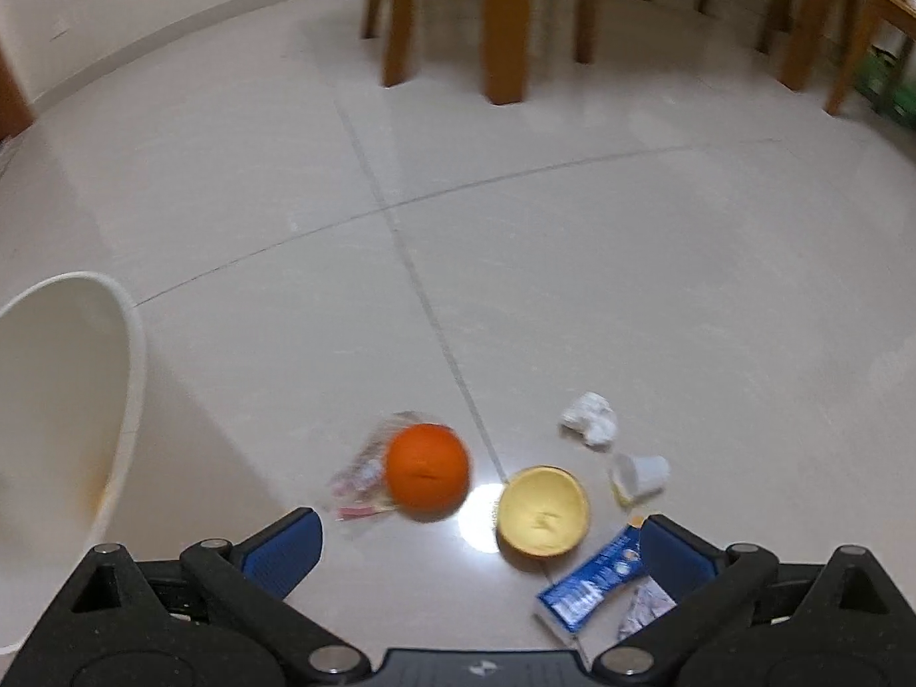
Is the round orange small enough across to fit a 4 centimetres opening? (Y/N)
N

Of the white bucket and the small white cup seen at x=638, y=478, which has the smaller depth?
the white bucket

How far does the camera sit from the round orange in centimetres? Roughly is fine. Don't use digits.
forty centimetres

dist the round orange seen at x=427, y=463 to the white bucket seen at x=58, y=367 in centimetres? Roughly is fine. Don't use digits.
thirty-two centimetres

